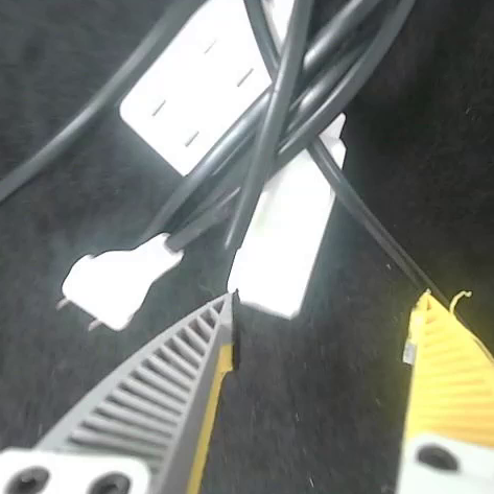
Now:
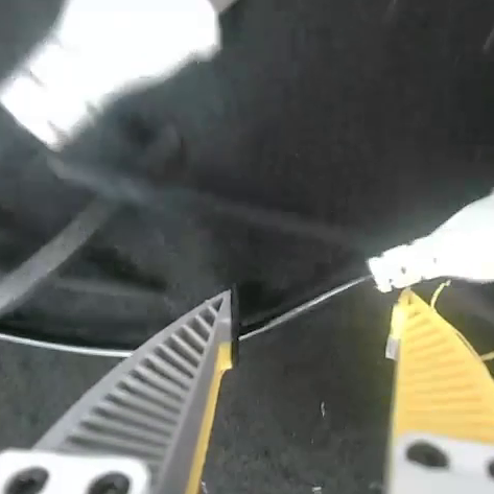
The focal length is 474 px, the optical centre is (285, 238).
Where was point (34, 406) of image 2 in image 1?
hidden
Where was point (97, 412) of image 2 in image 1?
on the gripper
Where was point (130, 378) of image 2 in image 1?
on the gripper
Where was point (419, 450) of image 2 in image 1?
on the gripper
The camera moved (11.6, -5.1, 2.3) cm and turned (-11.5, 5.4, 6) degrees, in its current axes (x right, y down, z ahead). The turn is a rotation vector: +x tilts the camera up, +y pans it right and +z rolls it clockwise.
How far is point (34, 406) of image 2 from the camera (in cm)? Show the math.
Match in image 1: hidden, so can't triangulate
Depth: about 14.0 cm
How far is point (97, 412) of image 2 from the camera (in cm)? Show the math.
Match in image 1: it moves with the camera, so can't triangulate
Depth: about 8.6 cm
